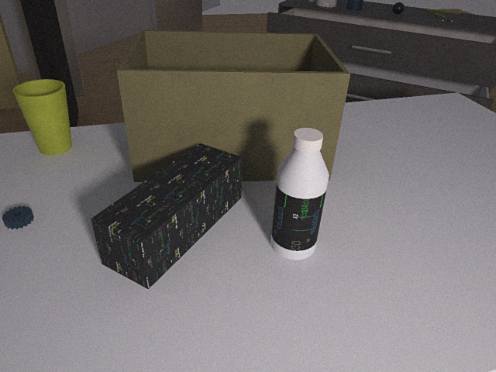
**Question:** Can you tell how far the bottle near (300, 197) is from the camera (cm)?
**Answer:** 42.1

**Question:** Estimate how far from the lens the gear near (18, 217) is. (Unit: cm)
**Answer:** 50.1

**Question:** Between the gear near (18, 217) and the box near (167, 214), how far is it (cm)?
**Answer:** 21.8

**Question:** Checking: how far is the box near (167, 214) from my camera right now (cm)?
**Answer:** 42.6

